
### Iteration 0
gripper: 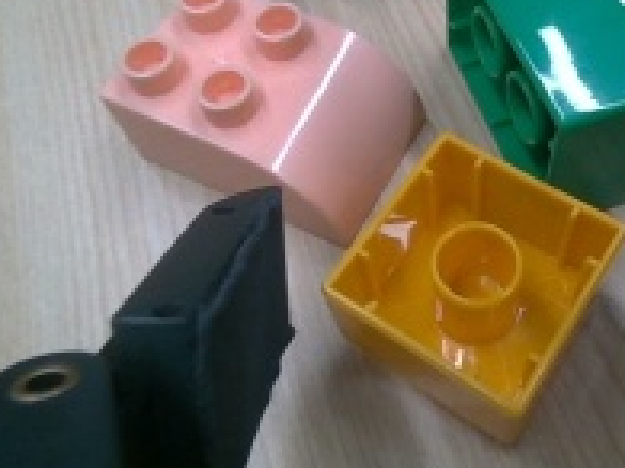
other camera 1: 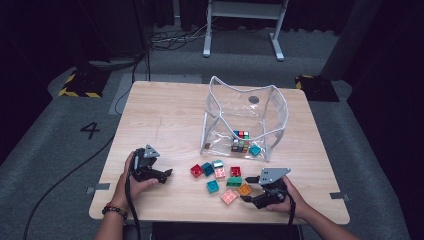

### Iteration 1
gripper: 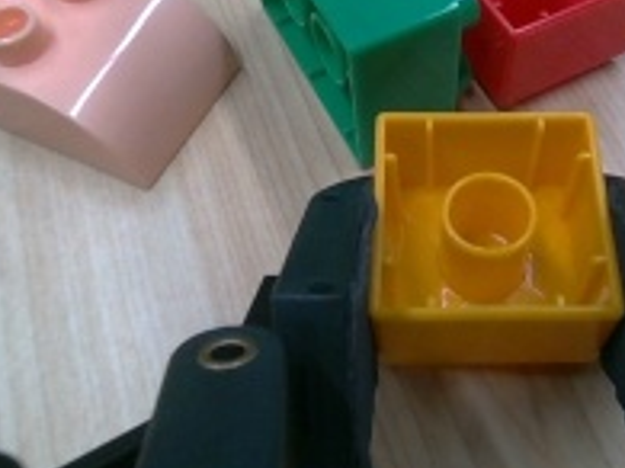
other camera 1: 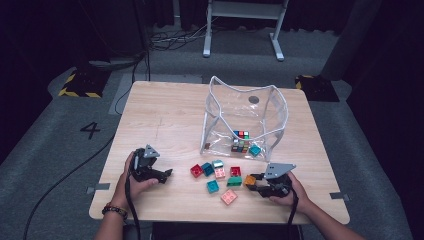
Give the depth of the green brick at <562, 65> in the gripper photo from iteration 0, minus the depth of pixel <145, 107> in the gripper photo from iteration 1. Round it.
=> -3 centimeters
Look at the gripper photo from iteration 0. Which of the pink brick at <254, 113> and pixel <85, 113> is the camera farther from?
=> pixel <85, 113>
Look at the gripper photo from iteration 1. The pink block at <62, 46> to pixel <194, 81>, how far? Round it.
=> roughly 2 centimeters
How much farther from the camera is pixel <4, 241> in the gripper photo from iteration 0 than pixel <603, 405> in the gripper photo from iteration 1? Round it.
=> 4 centimeters
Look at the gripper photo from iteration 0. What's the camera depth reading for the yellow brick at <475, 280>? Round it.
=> roughly 10 centimeters
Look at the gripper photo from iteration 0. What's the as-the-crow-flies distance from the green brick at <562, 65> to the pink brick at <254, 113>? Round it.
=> roughly 5 centimeters
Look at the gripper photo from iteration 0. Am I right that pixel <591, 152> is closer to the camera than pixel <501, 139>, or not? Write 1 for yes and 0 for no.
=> 1
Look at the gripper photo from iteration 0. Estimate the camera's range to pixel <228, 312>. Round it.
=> roughly 7 centimeters
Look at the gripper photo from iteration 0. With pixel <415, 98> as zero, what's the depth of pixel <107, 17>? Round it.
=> roughly 3 centimeters
